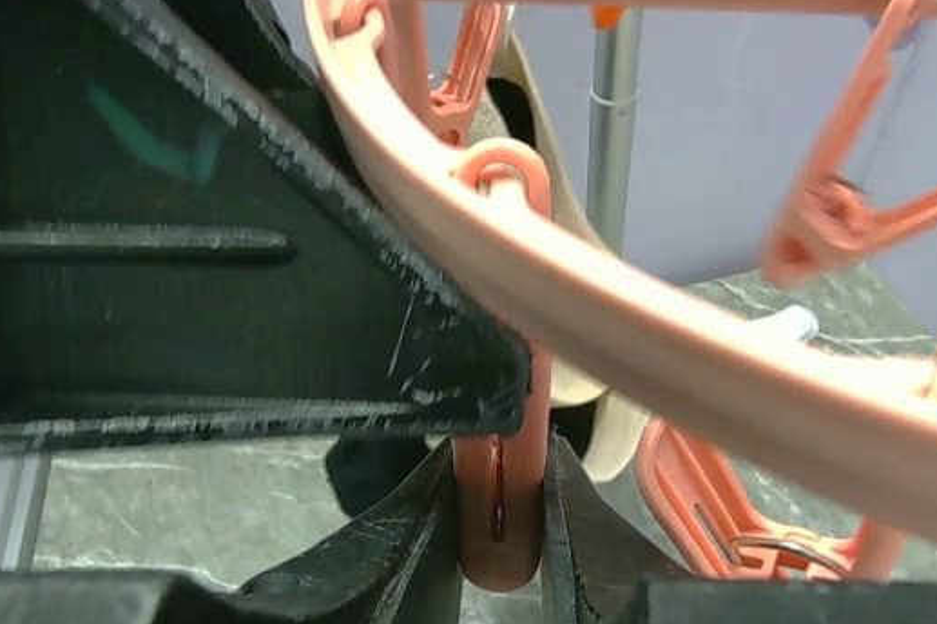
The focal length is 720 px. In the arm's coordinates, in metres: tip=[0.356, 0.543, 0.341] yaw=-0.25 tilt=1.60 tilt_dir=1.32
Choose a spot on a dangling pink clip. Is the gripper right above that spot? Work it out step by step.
Dangling pink clip: pixel (499, 487)
Spot straight below the gripper: (502, 452)
Offset right in the picture ≈ 0.002 m
Offset up in the picture ≈ -0.024 m
Picture right, in the arm's axes = (cos(yaw), sin(yaw)) = (cos(-0.25), sin(-0.25)) = (0.969, -0.247)
Picture up, in the arm's axes = (-sin(yaw), cos(yaw)) = (0.247, 0.969)
Move = offset right · picture right + offset up · picture up = 0.002 · (0.969, -0.247) + (-0.024) · (0.247, 0.969) = (-0.004, -0.024) m
Target = tip + move = (0.356, 0.543) + (-0.004, -0.024) = (0.352, 0.519) m
Length of the move = √((-0.004)² + (-0.024)²) = 0.024 m
Lined up (within 0.02 m)? 0.024 ≥ 0.02, so no
